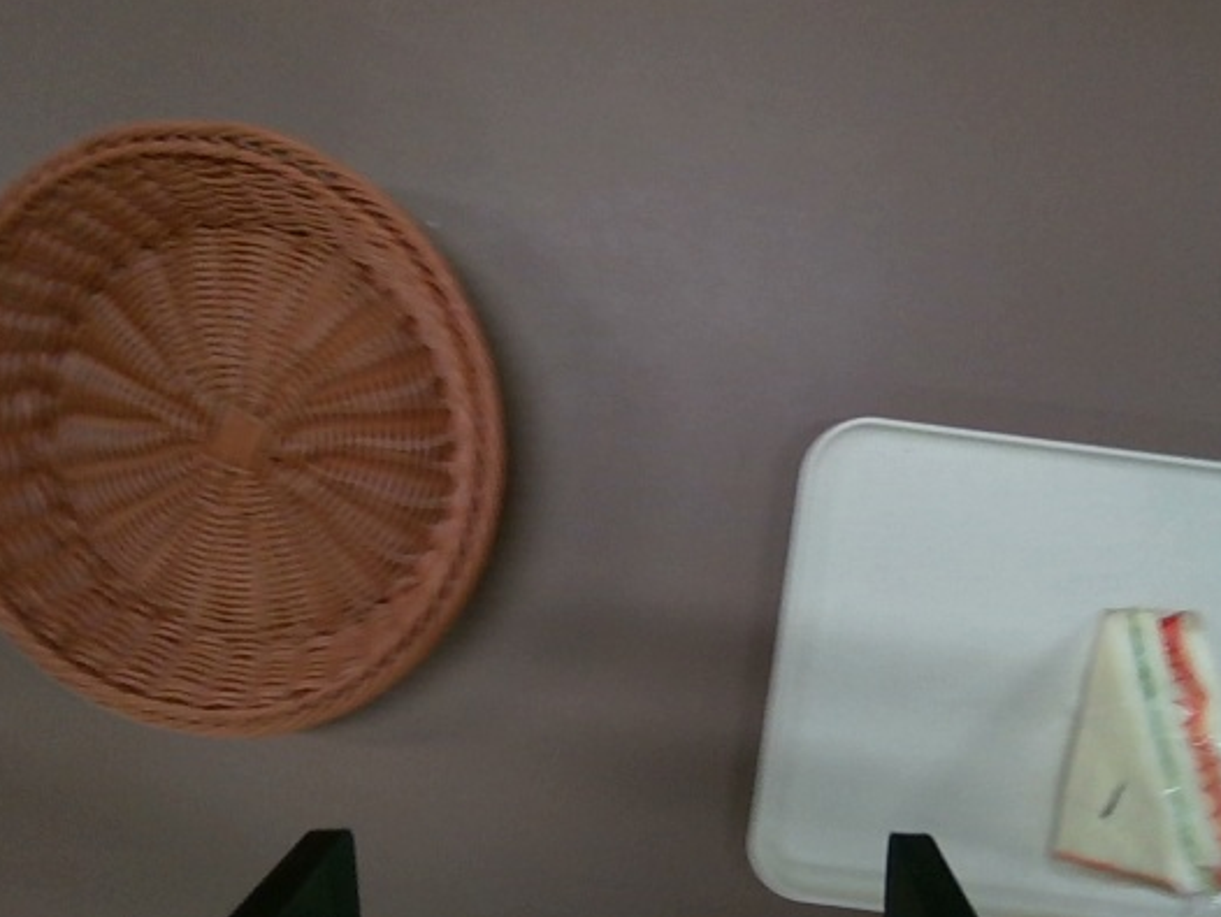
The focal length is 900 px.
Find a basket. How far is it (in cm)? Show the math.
Position in the image: (203, 428)
Edges: (226, 126), (226, 734)
Size in pixels = 734 - 126 = 608 px
True size ≈ 29.0 cm
Depth = focal length * true size / size in pixels = 900 * 29.0 / 608 = 42.9 cm
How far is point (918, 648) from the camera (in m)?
0.484
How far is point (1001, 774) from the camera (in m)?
0.492
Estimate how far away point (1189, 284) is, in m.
0.454
